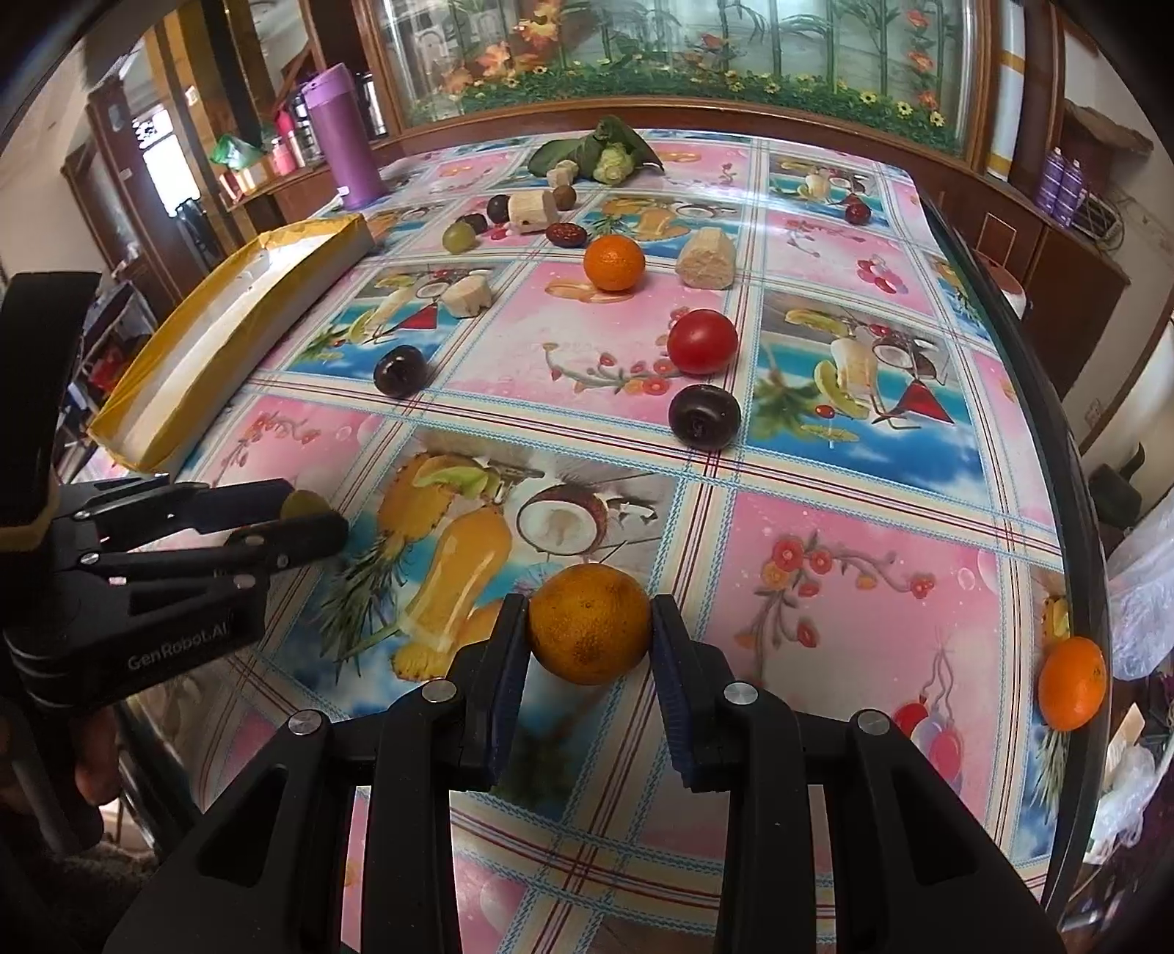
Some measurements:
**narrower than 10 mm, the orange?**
no

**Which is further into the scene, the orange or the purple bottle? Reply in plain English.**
Between the orange and the purple bottle, the greater distance from the camera belongs to the purple bottle.

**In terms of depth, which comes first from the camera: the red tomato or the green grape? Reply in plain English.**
Of the green grape and the red tomato, the one nearer the lens is the red tomato.

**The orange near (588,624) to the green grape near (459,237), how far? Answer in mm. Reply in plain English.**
A string stretched from the orange to the green grape would measure 305 mm.

